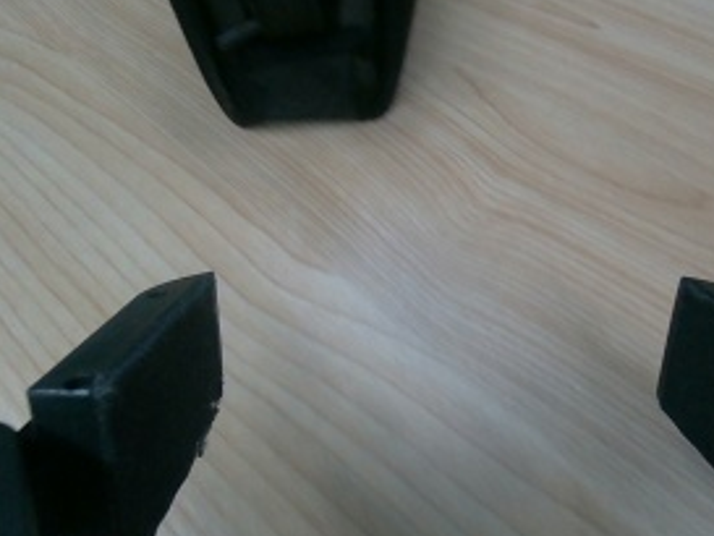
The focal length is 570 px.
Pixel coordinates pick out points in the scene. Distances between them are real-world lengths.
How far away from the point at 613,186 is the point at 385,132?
0.249 ft

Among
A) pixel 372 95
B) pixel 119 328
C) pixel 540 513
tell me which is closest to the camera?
pixel 119 328

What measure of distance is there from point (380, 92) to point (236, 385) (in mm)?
106

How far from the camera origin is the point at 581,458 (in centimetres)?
12.6

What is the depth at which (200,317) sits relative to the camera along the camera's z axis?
8.9 cm

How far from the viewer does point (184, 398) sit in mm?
83

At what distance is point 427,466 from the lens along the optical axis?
12.8 centimetres

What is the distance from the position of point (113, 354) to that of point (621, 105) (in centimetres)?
18.6

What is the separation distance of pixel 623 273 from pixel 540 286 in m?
0.024

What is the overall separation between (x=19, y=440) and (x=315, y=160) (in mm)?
138

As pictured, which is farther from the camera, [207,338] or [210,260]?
[210,260]

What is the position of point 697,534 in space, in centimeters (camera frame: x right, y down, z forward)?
(7.2, 5.7, 11.5)

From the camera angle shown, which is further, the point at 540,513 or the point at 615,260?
the point at 615,260

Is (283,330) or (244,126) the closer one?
(283,330)

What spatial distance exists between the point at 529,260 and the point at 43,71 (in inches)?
7.86

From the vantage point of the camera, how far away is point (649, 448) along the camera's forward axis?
126mm

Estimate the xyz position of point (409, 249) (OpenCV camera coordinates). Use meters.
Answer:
(0.015, -0.005, 0.165)

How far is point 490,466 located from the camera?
127 millimetres

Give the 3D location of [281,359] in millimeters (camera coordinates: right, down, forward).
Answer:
(-19, 24, 147)

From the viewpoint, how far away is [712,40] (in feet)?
0.698

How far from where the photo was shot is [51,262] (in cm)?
17.1

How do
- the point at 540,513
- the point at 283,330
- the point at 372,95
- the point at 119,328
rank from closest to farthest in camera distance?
the point at 119,328 → the point at 540,513 → the point at 283,330 → the point at 372,95

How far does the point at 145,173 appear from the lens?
19.1cm
